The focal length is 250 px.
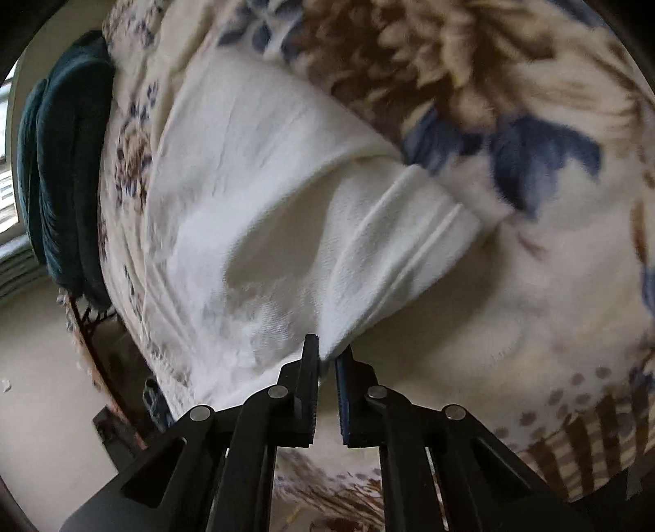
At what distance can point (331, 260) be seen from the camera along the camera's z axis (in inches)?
4.15

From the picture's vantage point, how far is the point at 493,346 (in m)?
0.12

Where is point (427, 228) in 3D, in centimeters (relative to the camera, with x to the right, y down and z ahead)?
(3.5, -1.7, 8.1)

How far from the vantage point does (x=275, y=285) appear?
0.12 m

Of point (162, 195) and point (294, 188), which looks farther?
point (162, 195)

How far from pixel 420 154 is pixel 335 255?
6.4 centimetres

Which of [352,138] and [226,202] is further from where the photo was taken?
[226,202]

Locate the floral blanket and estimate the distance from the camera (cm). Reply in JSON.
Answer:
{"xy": [532, 287], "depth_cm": 9.4}

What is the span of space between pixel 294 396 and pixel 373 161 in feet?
0.31

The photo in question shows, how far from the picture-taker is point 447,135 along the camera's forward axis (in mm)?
93

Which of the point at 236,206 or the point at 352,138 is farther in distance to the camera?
the point at 236,206

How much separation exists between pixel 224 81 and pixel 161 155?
2.85 inches

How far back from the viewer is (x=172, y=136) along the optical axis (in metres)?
0.12

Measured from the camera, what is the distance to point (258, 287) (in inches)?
4.83

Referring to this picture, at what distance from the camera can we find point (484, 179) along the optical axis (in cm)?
9.1

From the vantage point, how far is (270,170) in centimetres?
10.2

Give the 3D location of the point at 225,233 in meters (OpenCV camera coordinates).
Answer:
(-0.050, -0.022, 0.116)

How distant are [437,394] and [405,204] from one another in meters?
0.11
